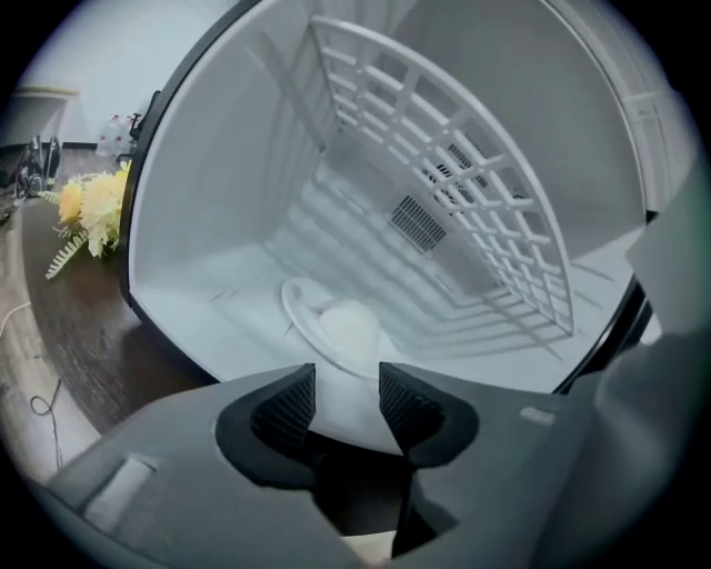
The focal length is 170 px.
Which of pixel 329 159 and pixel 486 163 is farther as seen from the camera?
pixel 329 159

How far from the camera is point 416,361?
0.296m

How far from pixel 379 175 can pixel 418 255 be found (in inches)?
5.56

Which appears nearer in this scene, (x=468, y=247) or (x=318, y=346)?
(x=318, y=346)

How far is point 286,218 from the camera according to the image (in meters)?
0.251

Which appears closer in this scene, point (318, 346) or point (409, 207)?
point (318, 346)

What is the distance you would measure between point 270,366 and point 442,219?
11.74 inches

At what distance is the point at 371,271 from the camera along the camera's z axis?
0.279 metres

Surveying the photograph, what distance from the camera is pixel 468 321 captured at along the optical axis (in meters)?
0.265

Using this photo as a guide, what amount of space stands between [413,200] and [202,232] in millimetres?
270

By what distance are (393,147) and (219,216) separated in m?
0.186

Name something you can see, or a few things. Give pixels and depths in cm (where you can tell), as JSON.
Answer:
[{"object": "white wire shelf", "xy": [443, 189]}, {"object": "plate", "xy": [306, 311], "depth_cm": 18.5}, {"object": "small vent", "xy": [419, 223], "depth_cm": 25.0}]

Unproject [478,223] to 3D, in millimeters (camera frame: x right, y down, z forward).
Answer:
(134, -64, 151)

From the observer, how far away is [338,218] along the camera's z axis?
9.90 inches

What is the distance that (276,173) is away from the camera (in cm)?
15.6

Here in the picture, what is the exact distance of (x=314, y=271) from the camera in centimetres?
28.0

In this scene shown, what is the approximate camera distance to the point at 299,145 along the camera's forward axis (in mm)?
147

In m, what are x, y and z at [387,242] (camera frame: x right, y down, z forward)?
(0.054, -0.065, 0.263)
